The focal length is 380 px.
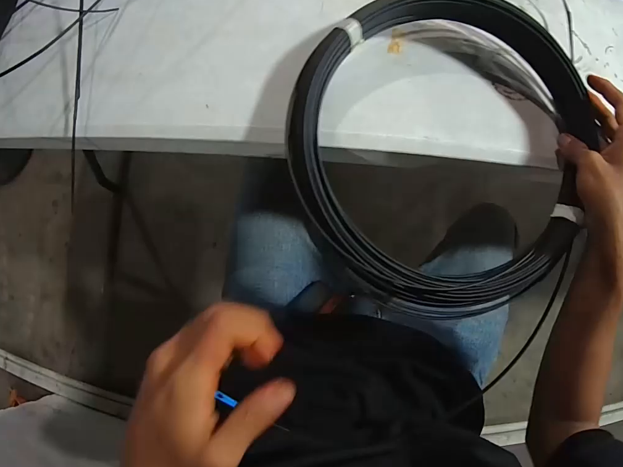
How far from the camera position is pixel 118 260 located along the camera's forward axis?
41.60 inches

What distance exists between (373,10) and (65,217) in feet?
3.86

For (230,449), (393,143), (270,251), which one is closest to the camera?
(230,449)

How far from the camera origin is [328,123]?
327mm

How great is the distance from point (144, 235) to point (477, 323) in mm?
890

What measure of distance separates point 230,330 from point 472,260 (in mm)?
429

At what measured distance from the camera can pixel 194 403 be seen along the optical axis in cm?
18.2

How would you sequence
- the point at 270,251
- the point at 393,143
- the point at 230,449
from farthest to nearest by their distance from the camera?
the point at 270,251 > the point at 393,143 > the point at 230,449

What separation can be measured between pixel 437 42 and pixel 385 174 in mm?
724

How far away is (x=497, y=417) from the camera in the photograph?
904 millimetres

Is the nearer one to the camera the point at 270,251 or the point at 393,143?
the point at 393,143

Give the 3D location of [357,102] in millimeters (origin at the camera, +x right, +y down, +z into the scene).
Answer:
(41, -118, 328)

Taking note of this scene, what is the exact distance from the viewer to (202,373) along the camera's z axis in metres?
0.19

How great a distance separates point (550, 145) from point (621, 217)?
11.5 cm

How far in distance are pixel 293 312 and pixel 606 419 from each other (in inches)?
45.69

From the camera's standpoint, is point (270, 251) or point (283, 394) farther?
point (270, 251)

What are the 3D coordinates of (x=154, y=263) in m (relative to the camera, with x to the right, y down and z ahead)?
(-0.441, 0.090, 1.006)

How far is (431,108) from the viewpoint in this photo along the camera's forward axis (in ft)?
1.06

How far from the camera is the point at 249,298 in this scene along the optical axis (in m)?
0.46

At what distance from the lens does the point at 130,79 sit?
0.34 m

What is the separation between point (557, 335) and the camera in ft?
0.98

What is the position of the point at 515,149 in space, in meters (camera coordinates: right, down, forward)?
(0.192, -0.077, 0.316)
